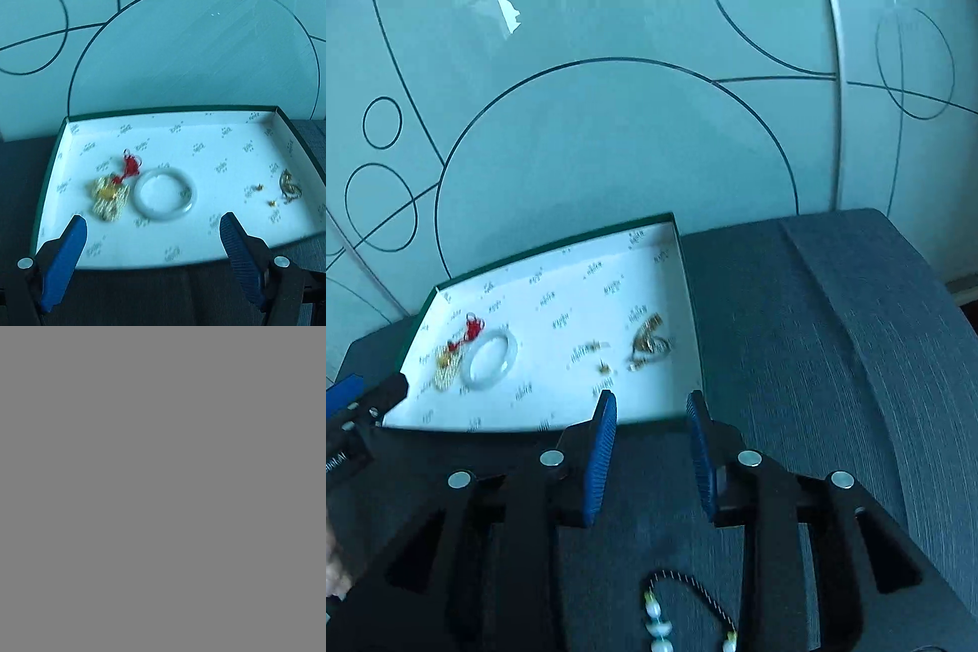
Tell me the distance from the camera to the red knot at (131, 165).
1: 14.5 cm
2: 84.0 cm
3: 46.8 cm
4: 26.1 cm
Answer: 4
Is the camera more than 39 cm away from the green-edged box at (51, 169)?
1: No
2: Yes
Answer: 1
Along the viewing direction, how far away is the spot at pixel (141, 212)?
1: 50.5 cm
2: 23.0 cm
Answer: 2
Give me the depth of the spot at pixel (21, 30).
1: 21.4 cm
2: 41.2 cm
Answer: 1
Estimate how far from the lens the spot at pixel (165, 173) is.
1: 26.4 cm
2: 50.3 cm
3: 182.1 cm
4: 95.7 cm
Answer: 1
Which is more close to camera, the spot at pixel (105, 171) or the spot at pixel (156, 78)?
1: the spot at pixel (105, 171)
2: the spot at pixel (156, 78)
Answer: 1
